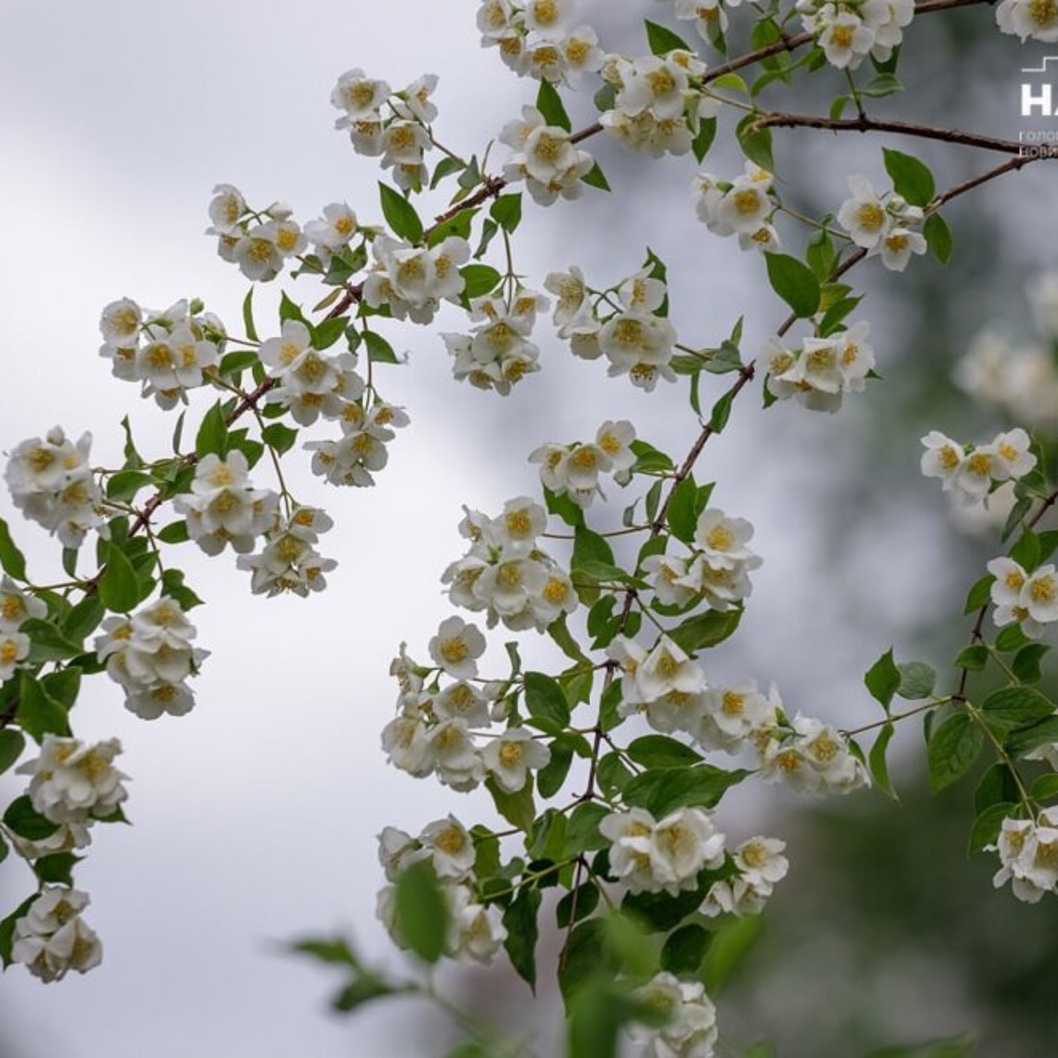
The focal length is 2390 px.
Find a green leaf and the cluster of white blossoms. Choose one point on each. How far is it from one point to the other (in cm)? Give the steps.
Green leaf: at (680, 787), depth ≈ 100.3 cm
Cluster of white blossoms: at (456, 881), depth ≈ 101.6 cm
Difference in the image plane ≈ 10.3 cm
Depth difference = 101.6 − 100.3 = 1.3 cm
Straight-line distance = √(difference in the image plane² + depth difference²) = √(10.3² + 1.3²) = 10.4 cm
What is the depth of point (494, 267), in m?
1.12
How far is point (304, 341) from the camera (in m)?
1.08
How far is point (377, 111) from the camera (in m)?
1.14
